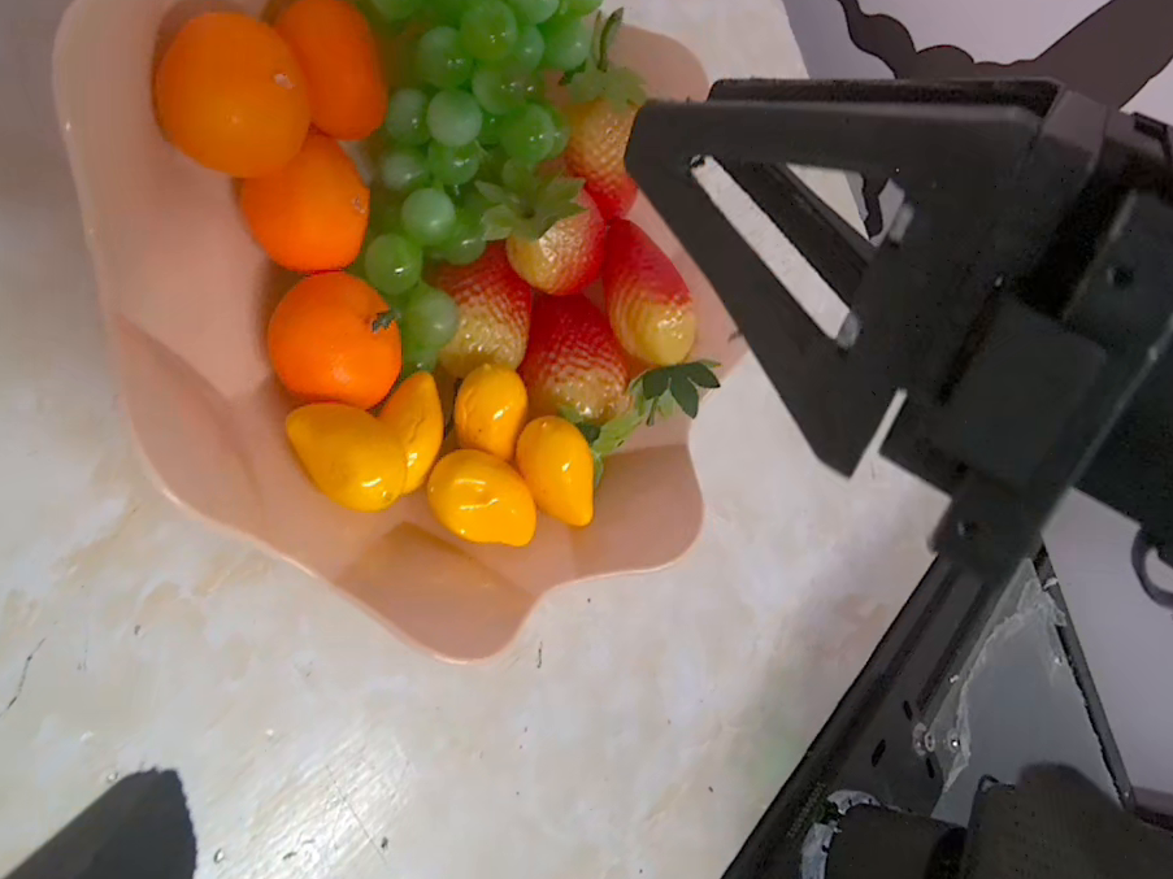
(1) If the picture were reflected across its vertical centre line, is the small orange fruit at (227,75) then to the right or left of the red strawberry at (573,373)? Answer in JSON.
Solution: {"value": "right"}
(2) Were the small orange fruit at (227,75) and the red strawberry at (573,373) swapped, would the camera then see the red strawberry at (573,373) to the left or right of the small orange fruit at (227,75)? Answer in JSON.
Solution: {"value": "left"}
